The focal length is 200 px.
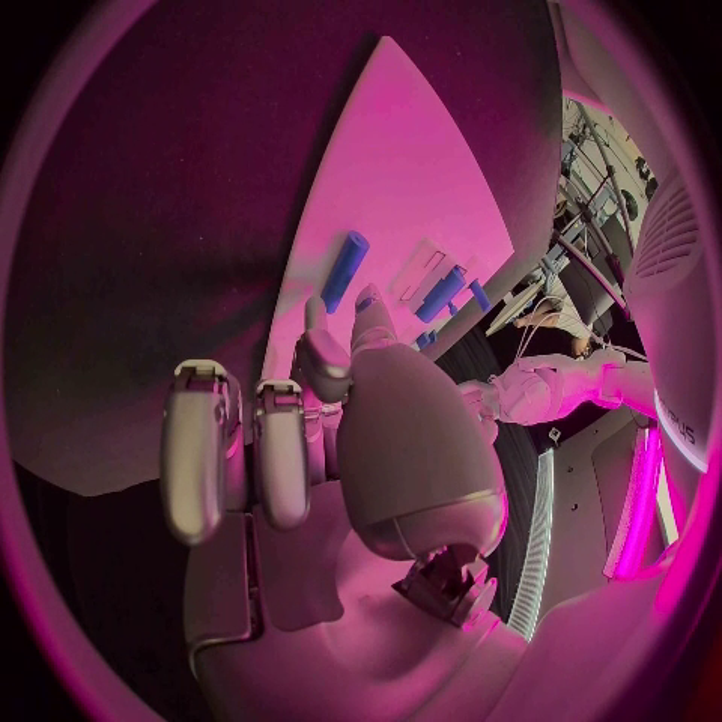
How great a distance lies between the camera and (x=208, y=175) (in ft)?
0.187

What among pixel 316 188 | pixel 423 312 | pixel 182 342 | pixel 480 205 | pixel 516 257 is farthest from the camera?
pixel 516 257

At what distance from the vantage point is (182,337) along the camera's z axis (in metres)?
0.107

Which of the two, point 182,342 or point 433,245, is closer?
point 182,342

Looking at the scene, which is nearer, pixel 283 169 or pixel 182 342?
pixel 283 169

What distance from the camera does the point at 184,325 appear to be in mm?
102

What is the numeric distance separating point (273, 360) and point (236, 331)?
0.050 meters

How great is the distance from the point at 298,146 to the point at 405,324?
0.237 metres

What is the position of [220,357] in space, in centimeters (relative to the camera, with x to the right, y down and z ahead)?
(-10.9, -0.2, 14.2)

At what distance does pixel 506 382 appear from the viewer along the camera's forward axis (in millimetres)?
356

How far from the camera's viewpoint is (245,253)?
0.096 m

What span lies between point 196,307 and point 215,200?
0.187 ft

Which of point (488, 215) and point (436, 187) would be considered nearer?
point (436, 187)

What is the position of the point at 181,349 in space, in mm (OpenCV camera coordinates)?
(-123, -6, 112)

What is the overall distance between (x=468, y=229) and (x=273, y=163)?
190 millimetres

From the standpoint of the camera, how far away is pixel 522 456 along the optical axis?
1688mm

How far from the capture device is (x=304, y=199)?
0.297 ft

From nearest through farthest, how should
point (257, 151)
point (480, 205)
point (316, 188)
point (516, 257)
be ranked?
point (257, 151) < point (316, 188) < point (480, 205) < point (516, 257)

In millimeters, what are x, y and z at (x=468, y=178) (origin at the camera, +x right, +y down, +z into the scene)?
(89, -114, 119)

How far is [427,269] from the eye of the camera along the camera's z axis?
175 mm

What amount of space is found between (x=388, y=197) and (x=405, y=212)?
0.068ft

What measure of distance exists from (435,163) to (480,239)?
145 millimetres

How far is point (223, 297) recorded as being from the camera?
10.7cm
